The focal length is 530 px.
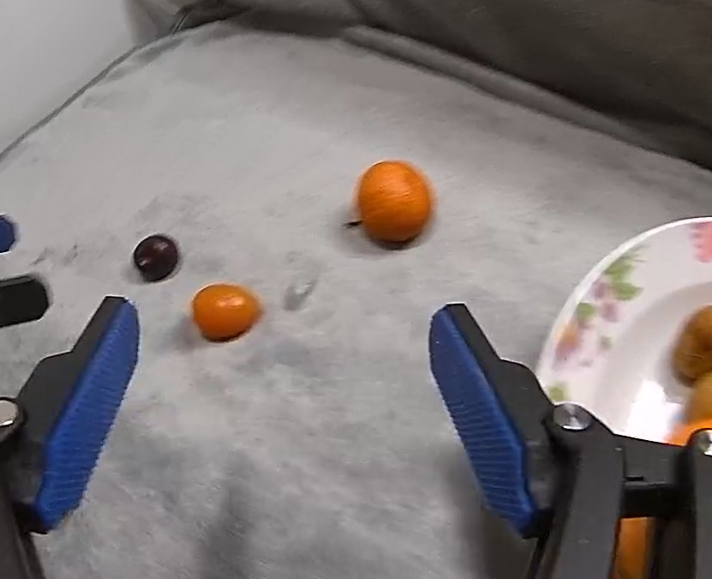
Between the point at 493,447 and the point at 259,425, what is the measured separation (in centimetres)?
13.8

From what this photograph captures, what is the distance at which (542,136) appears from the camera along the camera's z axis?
27.8 cm

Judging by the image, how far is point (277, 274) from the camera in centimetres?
24.8

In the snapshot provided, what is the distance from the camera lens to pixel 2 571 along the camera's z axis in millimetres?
45

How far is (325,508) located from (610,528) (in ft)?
0.456

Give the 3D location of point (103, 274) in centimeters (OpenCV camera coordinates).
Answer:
(-13.3, -0.4, 25.7)

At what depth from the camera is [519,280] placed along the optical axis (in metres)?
0.229

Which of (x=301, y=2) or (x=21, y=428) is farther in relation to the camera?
(x=301, y=2)

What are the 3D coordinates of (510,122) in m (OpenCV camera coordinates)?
(0.092, -0.093, 0.288)

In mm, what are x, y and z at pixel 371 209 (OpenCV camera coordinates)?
(7, -36, 237)

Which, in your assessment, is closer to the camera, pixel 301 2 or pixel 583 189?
pixel 583 189

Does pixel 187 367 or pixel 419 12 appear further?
pixel 419 12

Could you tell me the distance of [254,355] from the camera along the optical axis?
0.225 metres

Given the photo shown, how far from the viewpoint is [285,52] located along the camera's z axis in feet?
1.180

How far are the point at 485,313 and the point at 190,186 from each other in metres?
0.178

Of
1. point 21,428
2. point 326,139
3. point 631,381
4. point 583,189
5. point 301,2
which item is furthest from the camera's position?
point 301,2

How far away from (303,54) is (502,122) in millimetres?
159

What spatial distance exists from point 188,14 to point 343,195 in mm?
260

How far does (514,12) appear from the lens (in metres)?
0.256

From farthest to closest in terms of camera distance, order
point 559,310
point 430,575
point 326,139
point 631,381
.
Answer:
1. point 326,139
2. point 559,310
3. point 631,381
4. point 430,575

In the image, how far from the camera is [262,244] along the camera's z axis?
0.260 m

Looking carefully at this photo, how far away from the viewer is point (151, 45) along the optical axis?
38.2 cm

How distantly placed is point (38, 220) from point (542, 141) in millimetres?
309
